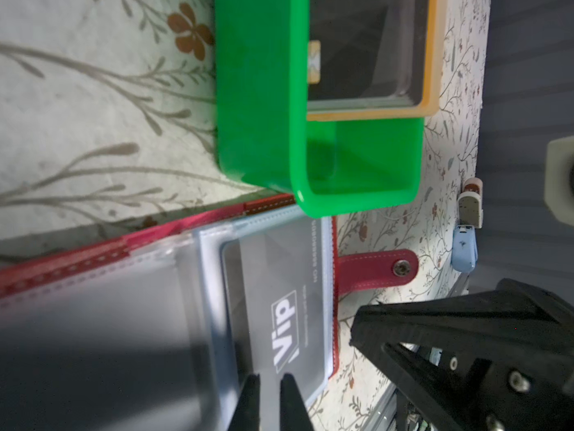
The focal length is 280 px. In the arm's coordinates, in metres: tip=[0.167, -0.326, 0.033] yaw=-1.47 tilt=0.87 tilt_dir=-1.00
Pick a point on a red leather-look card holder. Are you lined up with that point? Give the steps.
Red leather-look card holder: at (54, 268)
Going straight down, the gripper lands at: (227, 368)
Gap right in the image ≈ -0.053 m
Gap up in the image ≈ 0.048 m
Image right, in the arm's axes = (cos(yaw), sin(yaw)) = (cos(-1.47), sin(-1.47)) = (0.101, -0.995)
Image up, in the arm's axes = (-sin(yaw), cos(yaw)) = (0.995, 0.101)
Move = gap right * image right + gap up * image up = -0.053 * (0.101, -0.995) + 0.048 * (0.995, 0.101) = (0.042, 0.058) m
Target = tip + move = (0.167, -0.326) + (0.042, 0.058) = (0.209, -0.268) m
Distance to move = sqrt(0.042^2 + 0.058^2) = 0.072 m
Lined up (within 0.02 m)? 0.072 >= 0.02, so no
